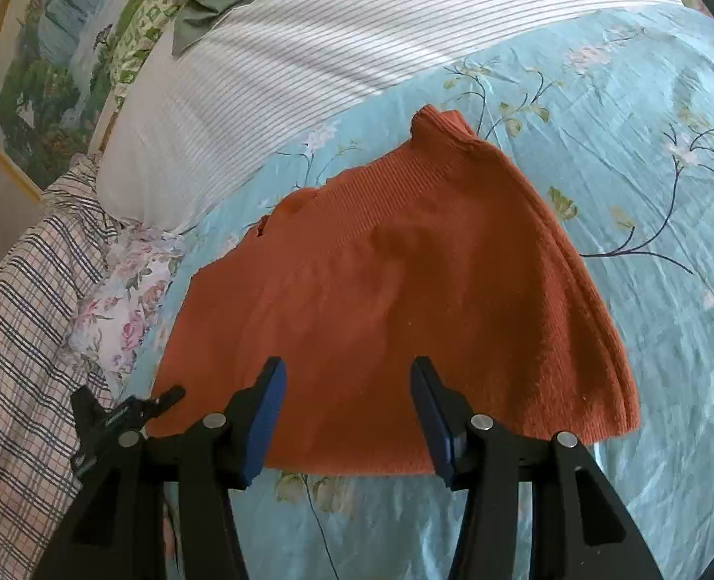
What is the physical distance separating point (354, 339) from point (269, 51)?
0.450 m

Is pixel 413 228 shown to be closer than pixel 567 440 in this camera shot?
No

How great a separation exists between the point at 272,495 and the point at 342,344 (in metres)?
0.136

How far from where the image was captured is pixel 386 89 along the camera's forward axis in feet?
1.298

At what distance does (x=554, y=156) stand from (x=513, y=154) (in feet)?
0.123

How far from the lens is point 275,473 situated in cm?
20.2

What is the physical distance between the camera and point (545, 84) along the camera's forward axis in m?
0.198

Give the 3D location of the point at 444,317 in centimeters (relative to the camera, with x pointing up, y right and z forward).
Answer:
(-1.6, 5.1, 16.9)

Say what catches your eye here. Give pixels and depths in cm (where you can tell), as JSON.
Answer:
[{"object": "framed painting", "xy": [40, 84]}, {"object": "striped cover", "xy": [301, 59], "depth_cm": 36.4}, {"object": "whole orange garment", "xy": [400, 281], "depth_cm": 21.3}, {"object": "blue floral sheet", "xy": [646, 109]}]

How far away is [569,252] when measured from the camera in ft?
0.385

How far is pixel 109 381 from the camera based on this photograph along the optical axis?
1.790 ft

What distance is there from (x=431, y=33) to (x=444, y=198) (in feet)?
1.058

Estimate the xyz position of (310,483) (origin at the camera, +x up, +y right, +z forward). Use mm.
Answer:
(-138, -32, 181)

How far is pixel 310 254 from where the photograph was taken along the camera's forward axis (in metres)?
0.291

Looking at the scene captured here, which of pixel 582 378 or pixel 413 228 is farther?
pixel 413 228

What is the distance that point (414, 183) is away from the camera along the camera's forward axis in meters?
0.246

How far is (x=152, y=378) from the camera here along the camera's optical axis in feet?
1.508

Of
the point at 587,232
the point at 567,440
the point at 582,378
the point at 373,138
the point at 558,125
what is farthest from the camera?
the point at 373,138
